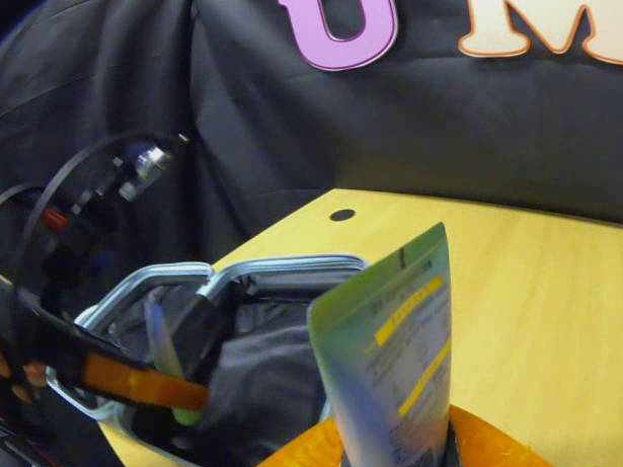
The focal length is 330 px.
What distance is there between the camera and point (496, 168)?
1.698 ft

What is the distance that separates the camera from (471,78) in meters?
0.457

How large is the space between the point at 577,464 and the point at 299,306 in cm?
39.2

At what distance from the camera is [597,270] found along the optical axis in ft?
1.086

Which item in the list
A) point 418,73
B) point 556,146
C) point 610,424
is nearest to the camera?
point 610,424

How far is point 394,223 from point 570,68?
1.535 ft

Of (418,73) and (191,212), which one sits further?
(191,212)

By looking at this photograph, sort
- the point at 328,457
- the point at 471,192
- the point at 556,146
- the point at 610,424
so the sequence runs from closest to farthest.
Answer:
the point at 328,457
the point at 610,424
the point at 556,146
the point at 471,192

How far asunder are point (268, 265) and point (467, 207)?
0.409 meters

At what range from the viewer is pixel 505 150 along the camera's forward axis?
488 mm

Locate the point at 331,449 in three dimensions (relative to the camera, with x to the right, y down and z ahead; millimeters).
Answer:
(2, 86, 92)

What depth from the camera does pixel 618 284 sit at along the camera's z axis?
0.293 m

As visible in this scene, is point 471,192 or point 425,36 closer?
point 425,36

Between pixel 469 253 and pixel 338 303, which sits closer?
pixel 338 303

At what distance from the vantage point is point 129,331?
0.437 m

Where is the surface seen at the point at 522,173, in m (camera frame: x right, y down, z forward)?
(0.371, -0.136, 0.490)

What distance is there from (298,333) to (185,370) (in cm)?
15.0

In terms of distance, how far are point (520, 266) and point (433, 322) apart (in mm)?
416

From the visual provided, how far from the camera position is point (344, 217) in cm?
68.0

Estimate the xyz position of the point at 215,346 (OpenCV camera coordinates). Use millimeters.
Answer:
(-131, 156, 381)

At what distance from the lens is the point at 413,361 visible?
7.3 cm

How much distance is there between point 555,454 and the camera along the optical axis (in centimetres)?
15.5

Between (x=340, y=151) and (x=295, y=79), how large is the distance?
22.5 centimetres
